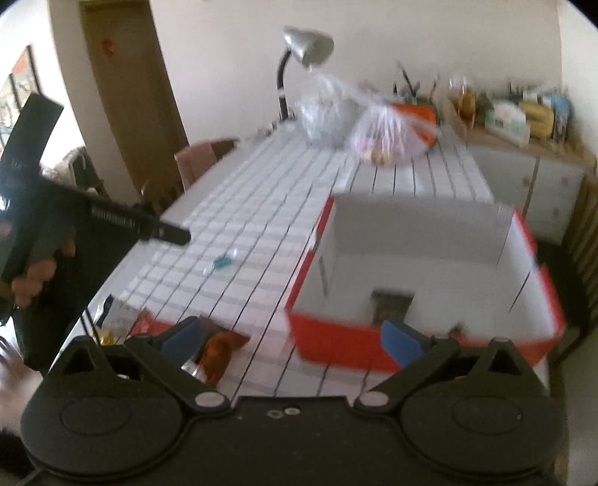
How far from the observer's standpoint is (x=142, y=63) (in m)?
1.814

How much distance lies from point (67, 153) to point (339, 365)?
240.2 cm

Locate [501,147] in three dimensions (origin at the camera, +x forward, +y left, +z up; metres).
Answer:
(0.653, -0.654, 0.340)

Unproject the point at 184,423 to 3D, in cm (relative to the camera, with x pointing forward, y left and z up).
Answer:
(4.7, 2.3, -3.5)

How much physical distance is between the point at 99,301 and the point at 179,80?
1.178 meters

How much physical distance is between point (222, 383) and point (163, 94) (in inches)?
110.58

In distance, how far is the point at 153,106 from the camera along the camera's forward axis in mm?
2098

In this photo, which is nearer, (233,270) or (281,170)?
(233,270)

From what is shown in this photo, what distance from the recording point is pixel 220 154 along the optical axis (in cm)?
99.8

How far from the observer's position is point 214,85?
109.3 cm

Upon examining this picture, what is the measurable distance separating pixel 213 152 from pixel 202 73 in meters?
0.490

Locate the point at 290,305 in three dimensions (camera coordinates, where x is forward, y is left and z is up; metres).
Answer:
(0.254, 0.004, -0.046)

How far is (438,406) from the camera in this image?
0.162ft

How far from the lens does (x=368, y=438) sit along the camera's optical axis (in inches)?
1.74

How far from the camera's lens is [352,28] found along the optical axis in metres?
0.794

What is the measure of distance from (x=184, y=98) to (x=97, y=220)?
1.352m

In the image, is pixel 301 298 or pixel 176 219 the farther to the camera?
pixel 176 219

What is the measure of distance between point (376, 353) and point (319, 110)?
69.7cm

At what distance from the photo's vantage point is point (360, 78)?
3.058 ft

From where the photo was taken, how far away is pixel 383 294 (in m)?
0.342

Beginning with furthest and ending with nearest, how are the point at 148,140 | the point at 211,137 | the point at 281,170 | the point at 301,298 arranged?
the point at 148,140 → the point at 211,137 → the point at 281,170 → the point at 301,298

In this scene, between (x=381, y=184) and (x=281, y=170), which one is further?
(x=281, y=170)

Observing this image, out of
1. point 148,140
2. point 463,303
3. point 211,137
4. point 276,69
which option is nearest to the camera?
point 463,303
